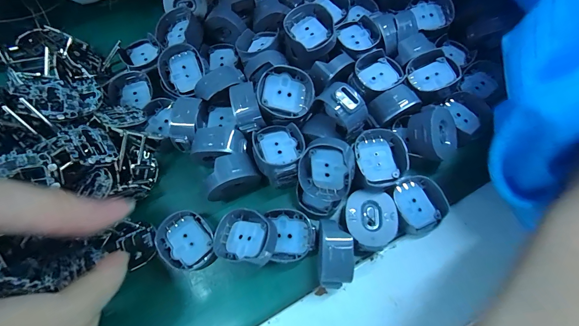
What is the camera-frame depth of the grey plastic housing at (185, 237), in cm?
14.2
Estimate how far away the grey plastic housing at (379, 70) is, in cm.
15.7
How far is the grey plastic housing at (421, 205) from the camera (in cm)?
14.4
